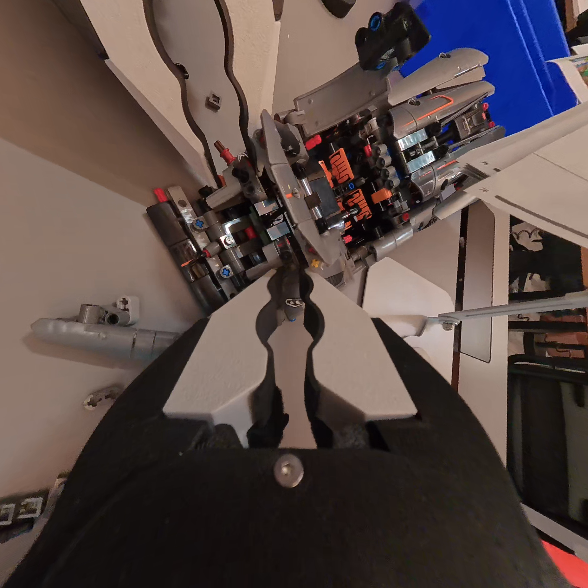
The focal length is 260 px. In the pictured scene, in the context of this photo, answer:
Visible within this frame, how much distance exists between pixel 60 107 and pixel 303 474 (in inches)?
7.81

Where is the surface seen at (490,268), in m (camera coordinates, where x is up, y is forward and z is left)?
(0.041, 0.418, -0.318)

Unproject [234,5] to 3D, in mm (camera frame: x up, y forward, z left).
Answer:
(110, 98, 23)

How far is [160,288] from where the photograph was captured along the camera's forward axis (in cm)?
15.0

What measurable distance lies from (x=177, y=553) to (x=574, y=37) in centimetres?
107.2

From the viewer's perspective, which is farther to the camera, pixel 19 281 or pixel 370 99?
pixel 370 99

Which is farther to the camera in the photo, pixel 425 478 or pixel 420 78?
pixel 420 78

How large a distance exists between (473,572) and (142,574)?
0.162ft

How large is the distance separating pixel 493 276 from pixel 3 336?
1.809ft

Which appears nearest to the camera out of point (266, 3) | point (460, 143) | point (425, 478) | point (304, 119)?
point (425, 478)

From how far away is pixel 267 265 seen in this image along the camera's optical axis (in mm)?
154

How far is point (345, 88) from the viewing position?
0.16 m

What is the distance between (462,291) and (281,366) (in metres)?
0.30

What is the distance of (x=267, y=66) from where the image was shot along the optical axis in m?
0.11

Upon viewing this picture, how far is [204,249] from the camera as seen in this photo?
151 mm

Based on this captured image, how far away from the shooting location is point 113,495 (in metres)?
0.05

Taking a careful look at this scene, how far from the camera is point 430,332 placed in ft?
0.96

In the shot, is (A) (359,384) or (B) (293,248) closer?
(A) (359,384)

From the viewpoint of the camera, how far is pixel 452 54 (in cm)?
20.2

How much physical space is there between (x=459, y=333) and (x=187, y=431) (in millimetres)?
379

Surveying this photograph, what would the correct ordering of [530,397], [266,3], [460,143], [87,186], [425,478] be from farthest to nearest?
[530,397]
[460,143]
[87,186]
[266,3]
[425,478]

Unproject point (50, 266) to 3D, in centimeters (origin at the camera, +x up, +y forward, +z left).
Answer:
(1.3, 12.4, 12.0)

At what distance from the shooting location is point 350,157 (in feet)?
0.61
